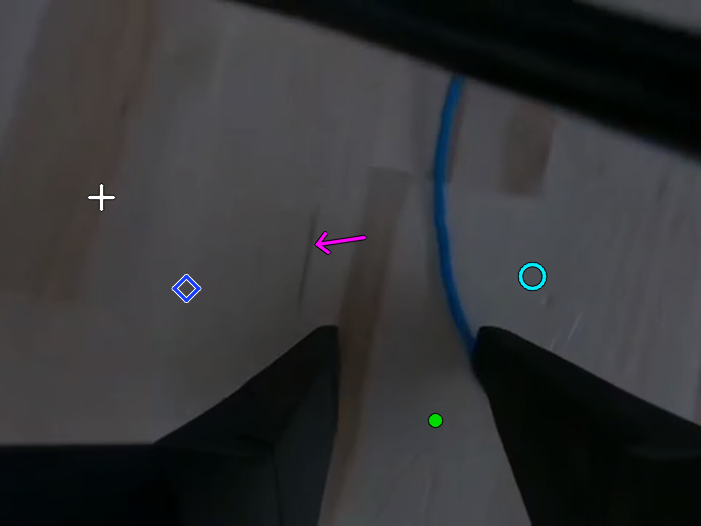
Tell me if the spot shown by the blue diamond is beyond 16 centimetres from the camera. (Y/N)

N

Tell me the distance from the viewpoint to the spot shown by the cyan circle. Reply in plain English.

Close to 11.0 centimetres.

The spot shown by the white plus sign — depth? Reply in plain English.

I'd estimate 11.7 centimetres.

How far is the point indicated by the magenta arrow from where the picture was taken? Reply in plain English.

The point indicated by the magenta arrow sits about 11.3 centimetres away.

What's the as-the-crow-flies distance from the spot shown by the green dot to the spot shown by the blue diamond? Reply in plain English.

Estimated: 6.6 centimetres.

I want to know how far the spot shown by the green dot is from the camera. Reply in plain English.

Depth: 10.8 centimetres.

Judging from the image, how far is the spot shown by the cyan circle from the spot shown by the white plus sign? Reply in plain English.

Somewhere around 10.5 centimetres.

